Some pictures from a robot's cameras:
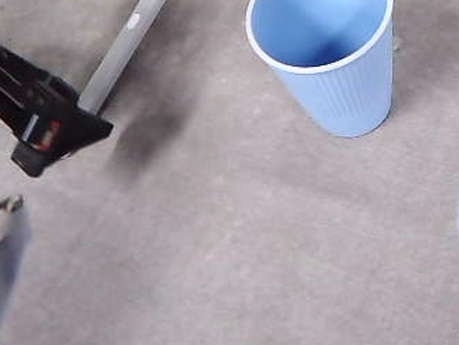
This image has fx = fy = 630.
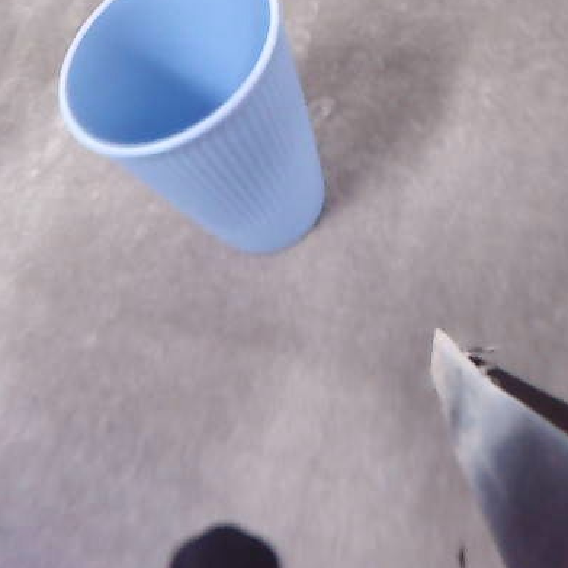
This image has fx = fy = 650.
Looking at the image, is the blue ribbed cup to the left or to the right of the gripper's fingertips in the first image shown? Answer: Right
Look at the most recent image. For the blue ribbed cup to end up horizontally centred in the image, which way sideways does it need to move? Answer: Right
